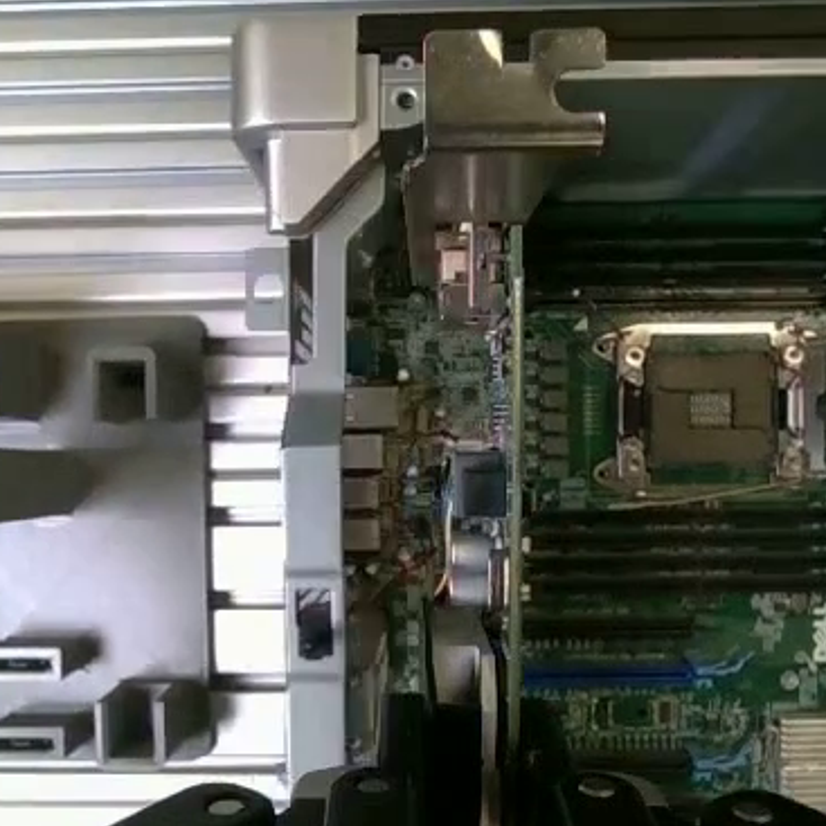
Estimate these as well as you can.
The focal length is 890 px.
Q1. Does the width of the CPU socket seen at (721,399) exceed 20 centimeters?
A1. No

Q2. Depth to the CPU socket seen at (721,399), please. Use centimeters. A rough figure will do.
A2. Approximately 39 centimeters

